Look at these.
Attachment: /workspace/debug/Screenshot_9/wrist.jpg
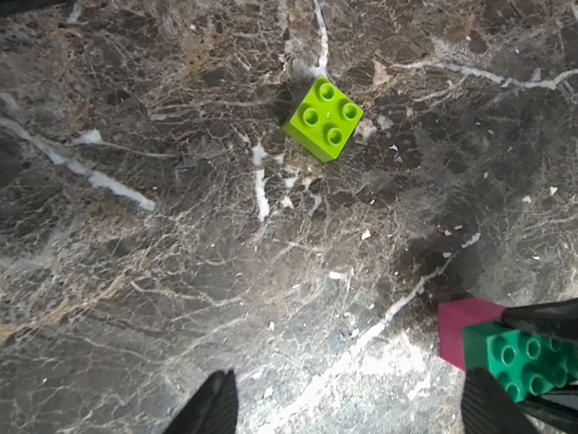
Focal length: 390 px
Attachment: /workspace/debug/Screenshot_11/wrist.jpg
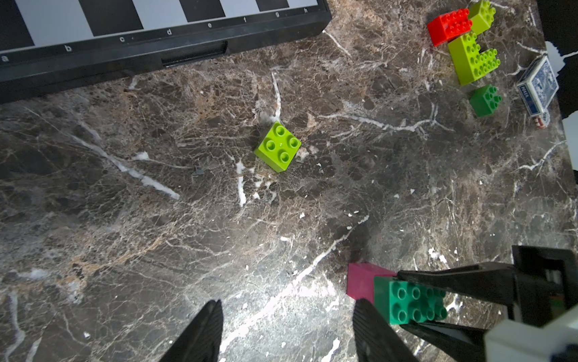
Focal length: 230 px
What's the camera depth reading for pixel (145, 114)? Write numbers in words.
Eighteen centimetres
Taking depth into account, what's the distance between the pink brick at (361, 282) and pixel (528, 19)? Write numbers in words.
Sixty-one centimetres
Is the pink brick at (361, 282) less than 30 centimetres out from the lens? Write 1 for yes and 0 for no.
1
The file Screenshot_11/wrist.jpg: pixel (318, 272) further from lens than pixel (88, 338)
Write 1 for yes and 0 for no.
1
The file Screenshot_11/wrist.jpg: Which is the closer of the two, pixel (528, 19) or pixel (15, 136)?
Pixel (15, 136)
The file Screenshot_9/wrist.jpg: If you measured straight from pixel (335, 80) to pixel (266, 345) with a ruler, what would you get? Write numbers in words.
Fourteen centimetres
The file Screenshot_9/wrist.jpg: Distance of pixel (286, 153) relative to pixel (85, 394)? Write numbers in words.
Fourteen centimetres
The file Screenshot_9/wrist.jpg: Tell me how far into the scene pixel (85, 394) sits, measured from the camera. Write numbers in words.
Twenty centimetres
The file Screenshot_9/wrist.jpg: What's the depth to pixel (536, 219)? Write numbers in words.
Twenty-seven centimetres
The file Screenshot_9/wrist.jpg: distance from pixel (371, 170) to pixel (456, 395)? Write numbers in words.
Fifteen centimetres
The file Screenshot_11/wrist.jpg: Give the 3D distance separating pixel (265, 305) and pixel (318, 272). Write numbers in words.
Six centimetres
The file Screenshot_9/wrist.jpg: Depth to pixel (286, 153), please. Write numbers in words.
Twenty-two centimetres
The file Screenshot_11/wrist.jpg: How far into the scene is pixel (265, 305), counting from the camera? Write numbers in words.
Twenty-one centimetres
